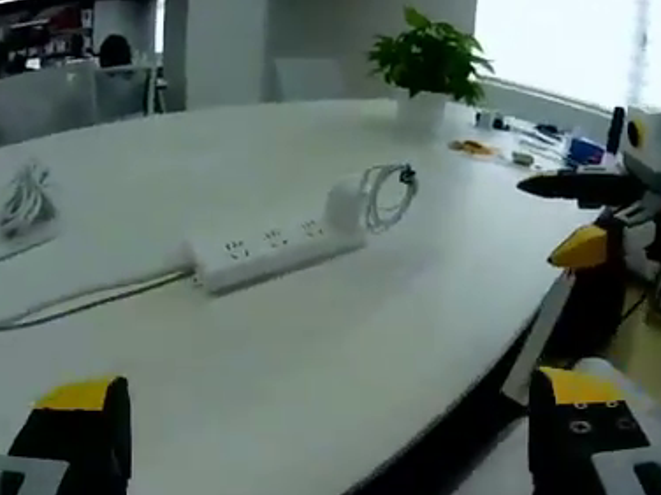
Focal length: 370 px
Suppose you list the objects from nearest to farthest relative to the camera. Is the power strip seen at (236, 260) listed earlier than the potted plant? yes
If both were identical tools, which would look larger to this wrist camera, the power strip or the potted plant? the power strip
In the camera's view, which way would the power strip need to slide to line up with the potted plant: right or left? right
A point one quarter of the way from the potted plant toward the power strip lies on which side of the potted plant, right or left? left
